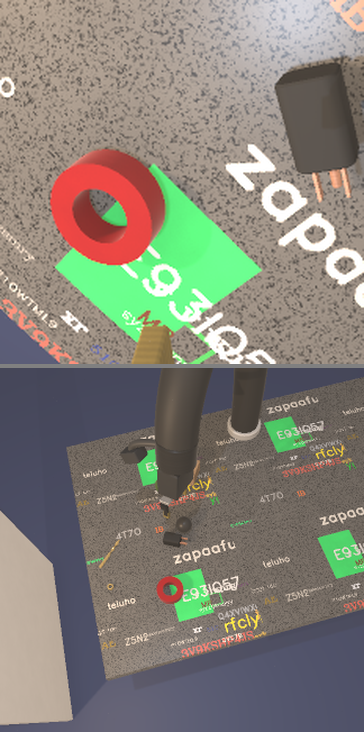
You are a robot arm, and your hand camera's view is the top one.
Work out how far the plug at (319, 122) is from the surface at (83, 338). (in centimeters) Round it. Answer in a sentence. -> Taking depth into account, the plug at (319, 122) and the surface at (83, 338) are 23 cm apart.
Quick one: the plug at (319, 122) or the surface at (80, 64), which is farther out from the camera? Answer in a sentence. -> Given the surface at (80, 64) and the plug at (319, 122), the farther one from the lens is the surface at (80, 64).
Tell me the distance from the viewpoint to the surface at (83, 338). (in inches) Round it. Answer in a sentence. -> The range from the camera to the surface at (83, 338) is 14 in.
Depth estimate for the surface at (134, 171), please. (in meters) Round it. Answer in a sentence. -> The surface at (134, 171) sits 0.28 m from the camera.
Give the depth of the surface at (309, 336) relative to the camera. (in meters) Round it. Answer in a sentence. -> Along the camera's viewing axis, the surface at (309, 336) is 0.30 m out.
